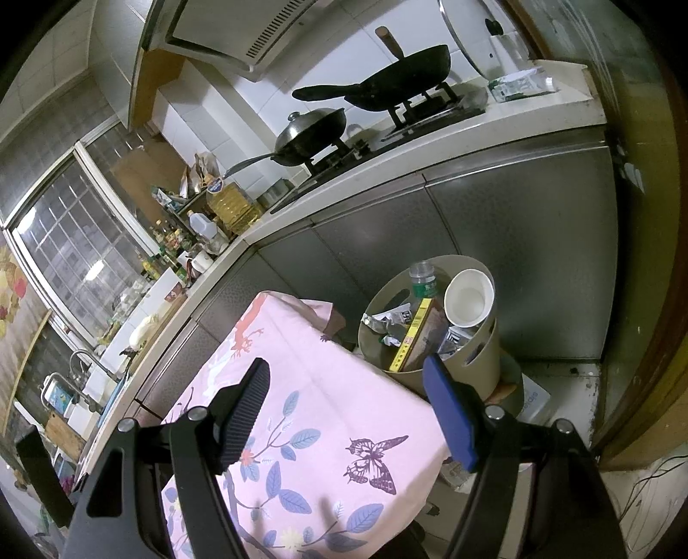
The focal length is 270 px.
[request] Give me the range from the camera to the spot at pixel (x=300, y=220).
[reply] 73.0 centimeters
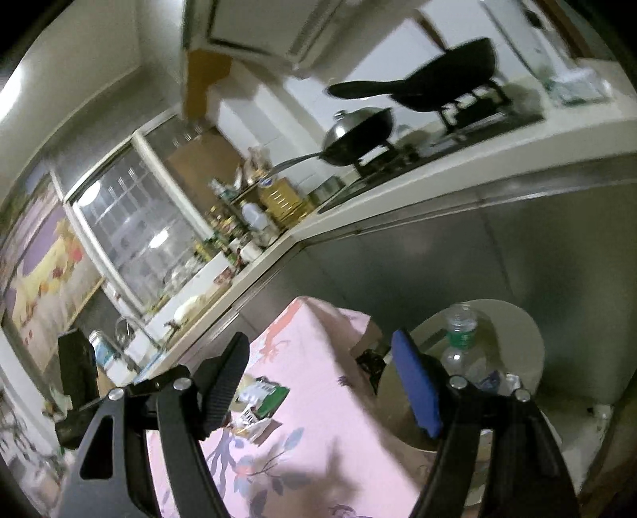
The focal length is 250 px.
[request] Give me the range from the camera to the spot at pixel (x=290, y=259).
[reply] 96.8 centimeters
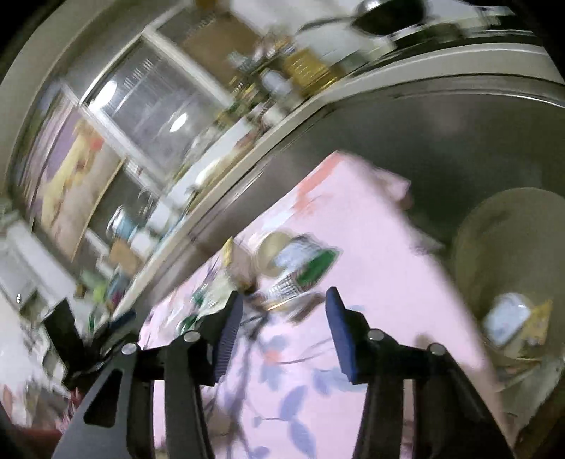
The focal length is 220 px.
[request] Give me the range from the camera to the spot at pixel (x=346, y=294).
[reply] 23.6 centimeters
